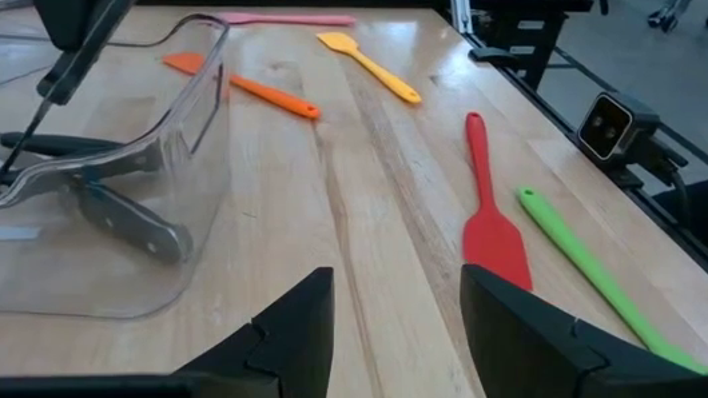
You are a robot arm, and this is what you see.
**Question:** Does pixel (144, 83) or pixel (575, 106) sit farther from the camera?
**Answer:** pixel (575, 106)

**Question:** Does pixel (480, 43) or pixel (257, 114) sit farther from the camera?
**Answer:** pixel (480, 43)

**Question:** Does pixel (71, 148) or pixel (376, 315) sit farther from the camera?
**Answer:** pixel (71, 148)

